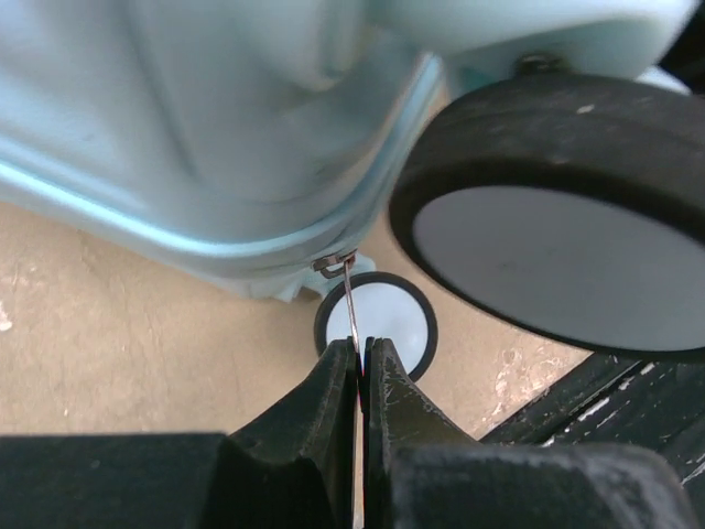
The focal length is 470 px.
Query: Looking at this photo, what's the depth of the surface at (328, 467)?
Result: about 6.6 cm
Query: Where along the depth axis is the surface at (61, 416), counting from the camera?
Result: about 22.7 cm
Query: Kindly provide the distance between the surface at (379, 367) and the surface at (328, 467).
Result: about 4.8 cm
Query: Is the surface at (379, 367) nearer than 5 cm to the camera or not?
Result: no
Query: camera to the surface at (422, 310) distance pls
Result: about 21.6 cm
